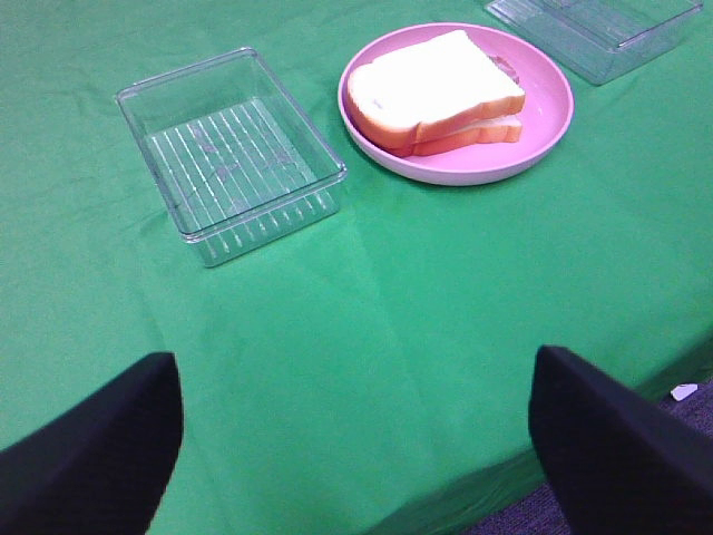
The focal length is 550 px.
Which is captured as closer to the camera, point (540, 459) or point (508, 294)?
point (540, 459)

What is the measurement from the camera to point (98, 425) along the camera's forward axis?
0.086 metres

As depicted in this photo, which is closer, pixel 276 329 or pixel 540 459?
pixel 540 459

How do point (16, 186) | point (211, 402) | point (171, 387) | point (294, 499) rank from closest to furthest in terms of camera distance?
1. point (171, 387)
2. point (294, 499)
3. point (211, 402)
4. point (16, 186)

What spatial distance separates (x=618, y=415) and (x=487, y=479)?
0.957ft

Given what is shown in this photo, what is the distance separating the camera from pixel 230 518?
0.322m

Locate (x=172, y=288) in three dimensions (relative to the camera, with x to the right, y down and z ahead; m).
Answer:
(-0.138, 0.034, 0.418)

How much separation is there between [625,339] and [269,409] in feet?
0.819

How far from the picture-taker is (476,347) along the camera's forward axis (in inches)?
15.11

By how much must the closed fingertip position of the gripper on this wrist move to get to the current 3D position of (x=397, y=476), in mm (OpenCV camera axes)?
(26, 110, 214)

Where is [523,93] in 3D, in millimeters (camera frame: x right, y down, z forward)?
(140, -124, 459)

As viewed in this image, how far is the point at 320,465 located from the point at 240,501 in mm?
51

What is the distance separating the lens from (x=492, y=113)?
467 millimetres

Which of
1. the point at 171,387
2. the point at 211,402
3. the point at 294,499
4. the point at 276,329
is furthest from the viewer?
the point at 276,329

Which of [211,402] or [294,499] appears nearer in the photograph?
[294,499]

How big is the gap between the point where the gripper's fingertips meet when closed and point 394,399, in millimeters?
254

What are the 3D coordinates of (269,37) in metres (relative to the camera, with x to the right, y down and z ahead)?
(-0.095, -0.228, 0.614)

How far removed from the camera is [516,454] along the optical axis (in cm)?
34.7

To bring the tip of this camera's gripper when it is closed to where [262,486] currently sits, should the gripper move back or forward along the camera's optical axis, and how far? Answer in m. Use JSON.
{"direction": "forward", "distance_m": 0.211}

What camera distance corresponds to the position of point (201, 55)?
1.957ft

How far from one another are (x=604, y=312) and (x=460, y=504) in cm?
16.8

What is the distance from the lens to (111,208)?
0.467 m

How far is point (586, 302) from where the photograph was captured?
0.404m

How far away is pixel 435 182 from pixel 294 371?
197mm

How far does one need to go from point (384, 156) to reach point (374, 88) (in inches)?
2.45

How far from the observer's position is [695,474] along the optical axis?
2.81 inches

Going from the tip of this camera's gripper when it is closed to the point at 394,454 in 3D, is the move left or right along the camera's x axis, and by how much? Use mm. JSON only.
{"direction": "right", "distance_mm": 25}
